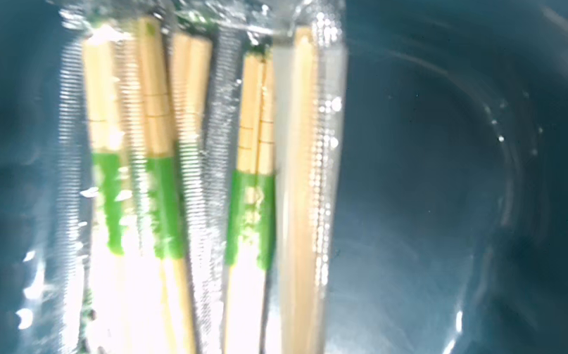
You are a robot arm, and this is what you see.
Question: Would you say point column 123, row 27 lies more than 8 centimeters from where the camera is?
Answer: Yes.

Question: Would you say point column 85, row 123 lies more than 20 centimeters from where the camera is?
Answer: No.

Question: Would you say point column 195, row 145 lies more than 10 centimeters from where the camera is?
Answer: Yes.

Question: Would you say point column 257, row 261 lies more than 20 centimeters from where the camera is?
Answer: No.

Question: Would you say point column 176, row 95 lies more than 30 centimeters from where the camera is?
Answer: No.

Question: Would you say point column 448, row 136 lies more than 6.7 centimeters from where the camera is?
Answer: Yes.

